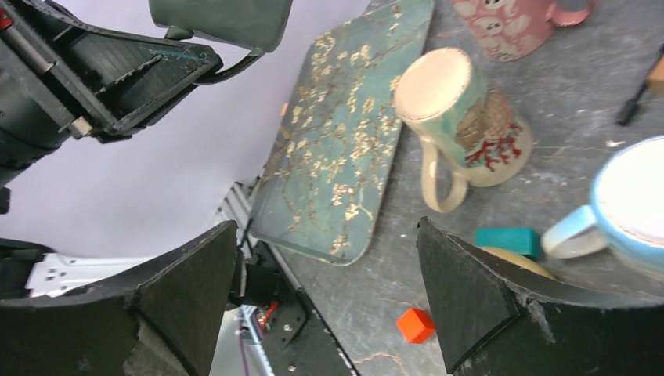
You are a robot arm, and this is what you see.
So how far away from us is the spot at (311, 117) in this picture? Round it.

Depth: 65 cm.

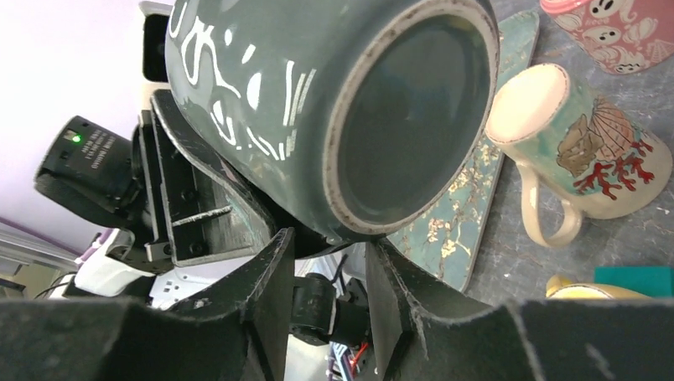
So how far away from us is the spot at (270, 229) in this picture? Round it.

Depth: 16 cm.

